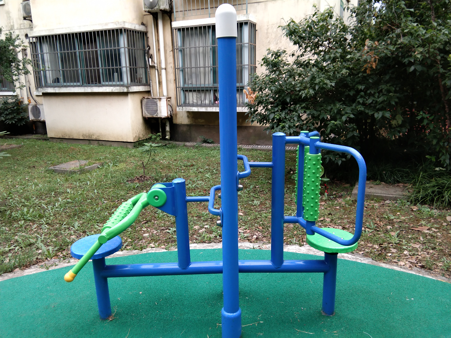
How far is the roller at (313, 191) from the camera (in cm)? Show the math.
Opposite edges: (313, 154), (310, 221)
True size ≈ 38.5 cm
Size in the image = √((313 − 310)² + (221 − 154)²) = 67 px
Focal length ≈ 400 px
Distance = focal length × true size ÷ size in the image = 400 × 38.5 ÷ 67 = 229.9 cm
